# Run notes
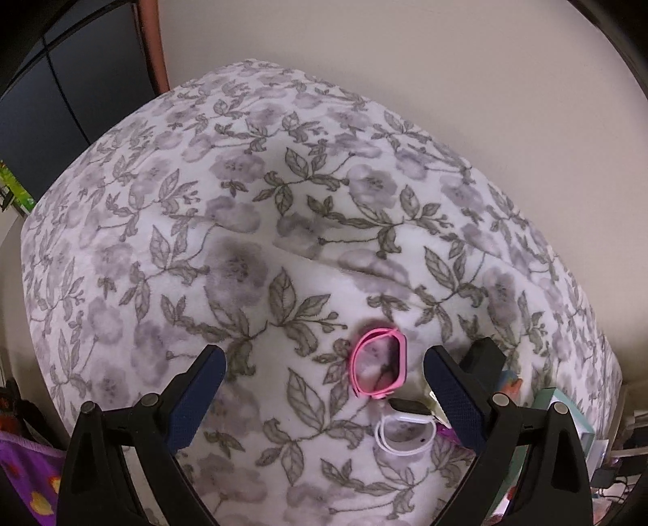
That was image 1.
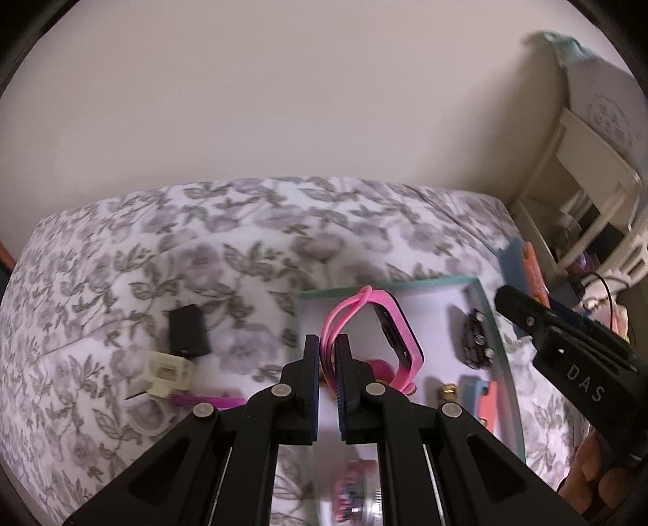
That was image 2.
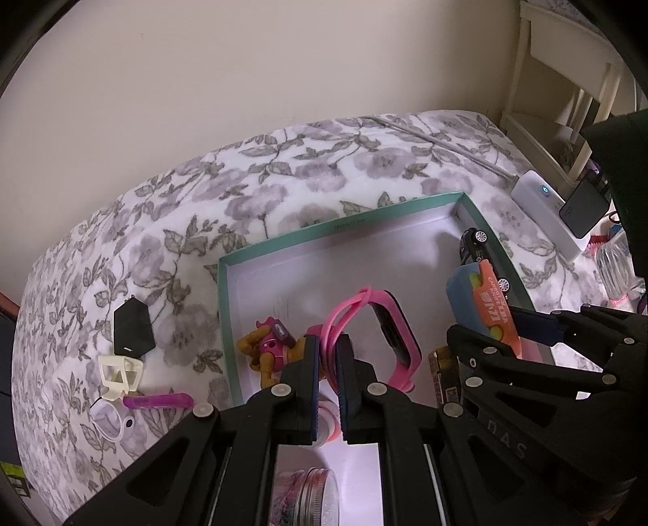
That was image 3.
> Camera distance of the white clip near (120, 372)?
17 cm
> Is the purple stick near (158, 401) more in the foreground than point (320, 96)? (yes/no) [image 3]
yes
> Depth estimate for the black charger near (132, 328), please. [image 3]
18 cm
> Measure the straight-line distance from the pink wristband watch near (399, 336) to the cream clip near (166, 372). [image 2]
23 cm
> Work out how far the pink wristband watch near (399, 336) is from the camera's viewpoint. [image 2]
12 cm
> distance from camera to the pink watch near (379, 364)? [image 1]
21 cm
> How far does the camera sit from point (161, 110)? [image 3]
26 cm
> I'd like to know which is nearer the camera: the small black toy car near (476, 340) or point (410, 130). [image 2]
the small black toy car near (476, 340)
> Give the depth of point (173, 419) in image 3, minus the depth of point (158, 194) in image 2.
-21 cm
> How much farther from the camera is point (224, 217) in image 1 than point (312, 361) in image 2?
16 cm
